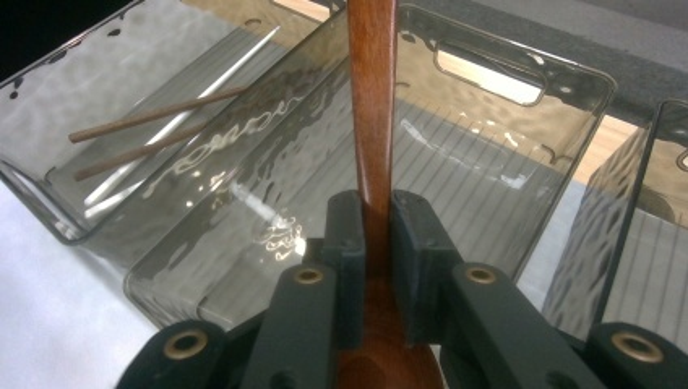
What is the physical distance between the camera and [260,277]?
240mm

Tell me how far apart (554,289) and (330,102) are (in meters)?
0.209

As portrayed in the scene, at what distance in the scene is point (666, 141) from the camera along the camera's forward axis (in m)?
0.222

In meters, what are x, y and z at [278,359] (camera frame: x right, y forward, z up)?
(-0.009, 0.049, -0.023)

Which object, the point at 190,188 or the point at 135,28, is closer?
the point at 190,188

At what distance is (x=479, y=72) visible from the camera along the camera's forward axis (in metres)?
0.266

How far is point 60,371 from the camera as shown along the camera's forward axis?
0.734ft

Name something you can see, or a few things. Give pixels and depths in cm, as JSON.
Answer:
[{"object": "wooden handle", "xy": [372, 104], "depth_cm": 8.7}]

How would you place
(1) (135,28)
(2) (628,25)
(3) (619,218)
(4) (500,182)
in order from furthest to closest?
1. (2) (628,25)
2. (1) (135,28)
3. (4) (500,182)
4. (3) (619,218)

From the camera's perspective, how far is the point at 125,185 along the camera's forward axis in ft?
0.926

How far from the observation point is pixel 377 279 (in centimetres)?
9.5

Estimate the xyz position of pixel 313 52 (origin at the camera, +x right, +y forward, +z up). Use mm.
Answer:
(-22, 258, 104)

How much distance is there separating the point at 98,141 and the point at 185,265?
0.173 meters

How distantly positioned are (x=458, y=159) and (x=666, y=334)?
16.7 cm

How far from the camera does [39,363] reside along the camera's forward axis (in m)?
0.227

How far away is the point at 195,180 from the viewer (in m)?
0.223

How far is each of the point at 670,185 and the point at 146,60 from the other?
0.429m

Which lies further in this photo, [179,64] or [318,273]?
[179,64]
